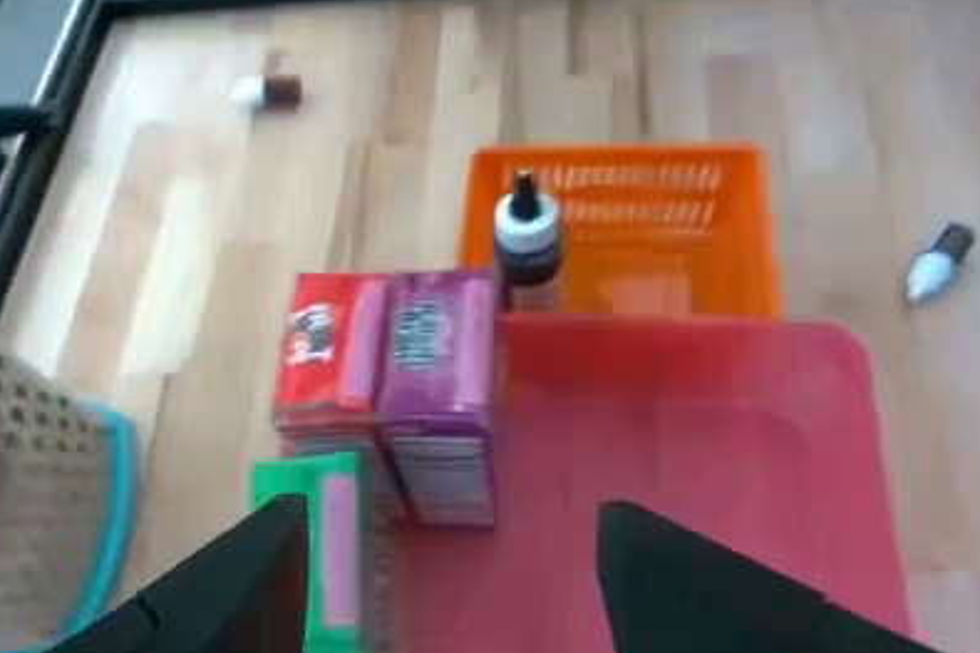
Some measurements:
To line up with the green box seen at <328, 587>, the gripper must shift left.
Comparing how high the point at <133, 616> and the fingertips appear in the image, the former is lower.
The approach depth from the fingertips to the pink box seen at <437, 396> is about 18.3 centimetres.
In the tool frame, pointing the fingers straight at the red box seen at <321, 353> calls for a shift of 3.4 centimetres to the left and 3.8 centimetres down.
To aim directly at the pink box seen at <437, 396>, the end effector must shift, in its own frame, down.
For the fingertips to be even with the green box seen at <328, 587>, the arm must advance 13.4 centimetres.
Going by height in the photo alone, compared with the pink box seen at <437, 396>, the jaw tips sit lower.
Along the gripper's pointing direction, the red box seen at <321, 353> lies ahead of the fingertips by 20.3 centimetres.
